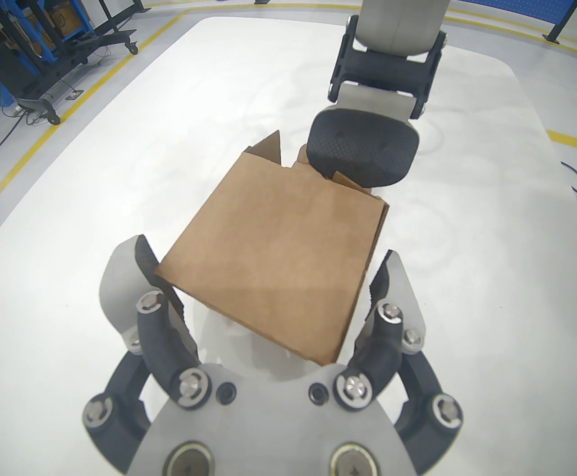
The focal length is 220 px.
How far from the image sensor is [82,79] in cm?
164.1

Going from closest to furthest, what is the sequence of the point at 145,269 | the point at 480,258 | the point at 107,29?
the point at 145,269
the point at 480,258
the point at 107,29

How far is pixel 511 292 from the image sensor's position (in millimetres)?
161

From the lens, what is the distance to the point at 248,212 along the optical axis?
98 mm

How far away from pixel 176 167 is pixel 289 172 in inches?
6.57

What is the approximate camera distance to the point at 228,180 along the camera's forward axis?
4.26 inches

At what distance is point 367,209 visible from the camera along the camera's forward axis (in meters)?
0.105

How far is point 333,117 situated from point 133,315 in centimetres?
13.2

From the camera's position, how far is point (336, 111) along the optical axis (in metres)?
0.114

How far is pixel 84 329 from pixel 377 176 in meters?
0.232

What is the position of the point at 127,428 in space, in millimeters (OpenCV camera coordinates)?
(-43, 54, 58)

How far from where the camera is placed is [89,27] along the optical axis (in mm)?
1864

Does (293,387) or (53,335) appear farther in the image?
(53,335)

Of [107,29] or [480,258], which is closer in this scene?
[480,258]

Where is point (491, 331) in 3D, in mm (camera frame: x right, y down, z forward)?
(160, 67, 148)

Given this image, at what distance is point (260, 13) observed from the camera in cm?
195.0

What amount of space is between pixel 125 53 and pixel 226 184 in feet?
8.844
